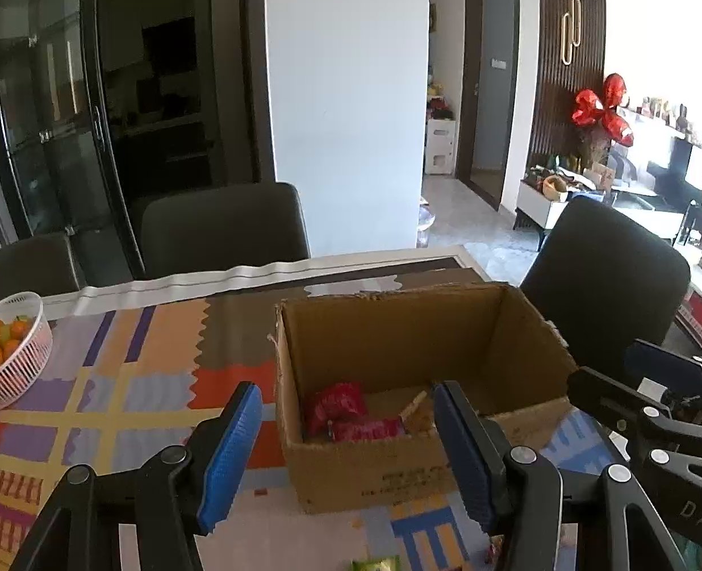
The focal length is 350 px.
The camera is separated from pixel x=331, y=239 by 1.485 meters.
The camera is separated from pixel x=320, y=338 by 0.330 meters.
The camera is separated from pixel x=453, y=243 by 2.245 meters.
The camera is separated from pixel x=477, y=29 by 2.529 meters.
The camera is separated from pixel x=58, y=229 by 1.309 meters.
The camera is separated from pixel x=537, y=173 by 2.085 meters.
